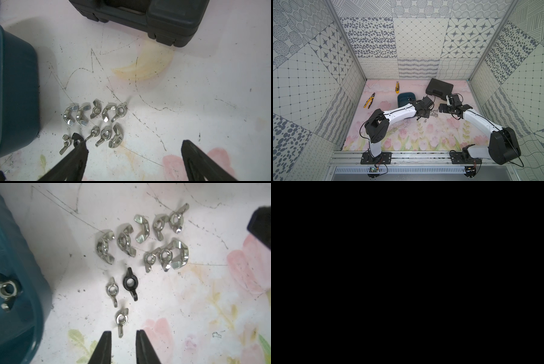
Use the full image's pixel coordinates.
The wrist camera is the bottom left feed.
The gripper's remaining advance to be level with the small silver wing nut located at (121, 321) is 65 millimetres.
